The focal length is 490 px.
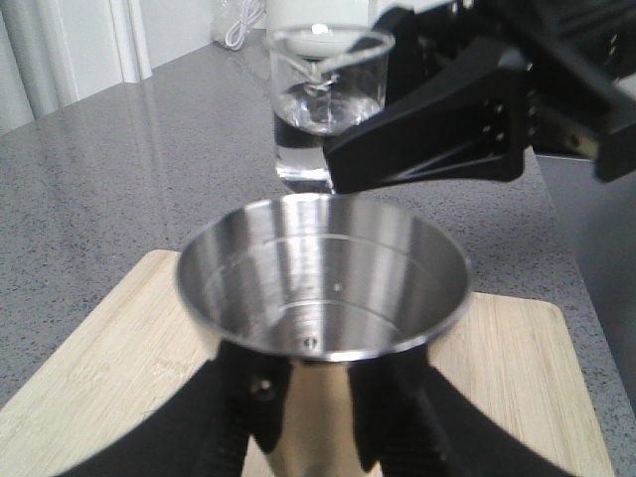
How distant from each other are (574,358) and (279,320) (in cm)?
20.8

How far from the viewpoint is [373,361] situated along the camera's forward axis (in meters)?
0.072

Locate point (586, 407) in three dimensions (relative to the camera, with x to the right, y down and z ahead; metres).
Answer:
(0.131, 0.092, 0.241)

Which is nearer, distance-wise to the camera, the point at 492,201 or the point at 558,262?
the point at 558,262

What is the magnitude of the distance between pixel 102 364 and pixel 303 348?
0.174 metres

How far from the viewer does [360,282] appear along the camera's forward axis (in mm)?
132

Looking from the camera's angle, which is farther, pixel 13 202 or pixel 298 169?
pixel 13 202

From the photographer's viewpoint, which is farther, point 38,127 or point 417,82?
point 38,127

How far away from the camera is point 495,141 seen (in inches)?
7.46

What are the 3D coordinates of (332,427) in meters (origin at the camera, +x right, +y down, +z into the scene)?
(0.002, 0.035, 0.083)

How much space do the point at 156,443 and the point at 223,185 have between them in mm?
437

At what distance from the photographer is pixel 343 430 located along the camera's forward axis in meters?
0.084

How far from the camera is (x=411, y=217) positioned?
0.117m

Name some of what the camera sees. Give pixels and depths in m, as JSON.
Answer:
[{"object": "steel jigger", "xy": [323, 272], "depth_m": 0.135}]

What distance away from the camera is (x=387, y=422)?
8.7cm

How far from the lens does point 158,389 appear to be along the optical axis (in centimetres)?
24.8

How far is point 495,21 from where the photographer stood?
0.198 metres

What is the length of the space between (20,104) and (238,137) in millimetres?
290
